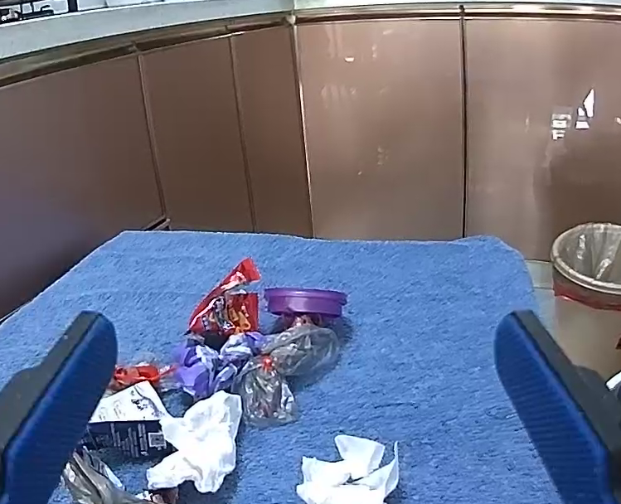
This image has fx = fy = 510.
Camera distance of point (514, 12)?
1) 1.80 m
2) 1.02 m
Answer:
2) 1.02 m
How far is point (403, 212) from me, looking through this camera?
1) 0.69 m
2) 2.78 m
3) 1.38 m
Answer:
3) 1.38 m
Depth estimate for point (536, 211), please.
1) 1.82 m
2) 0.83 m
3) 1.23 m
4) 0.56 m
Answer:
3) 1.23 m
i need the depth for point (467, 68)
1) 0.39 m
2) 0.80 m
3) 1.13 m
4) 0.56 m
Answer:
3) 1.13 m
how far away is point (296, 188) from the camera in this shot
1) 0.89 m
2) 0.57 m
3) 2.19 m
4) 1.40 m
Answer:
4) 1.40 m
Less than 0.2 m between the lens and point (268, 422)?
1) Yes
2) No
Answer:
2) No
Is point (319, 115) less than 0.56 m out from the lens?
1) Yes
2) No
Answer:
2) No
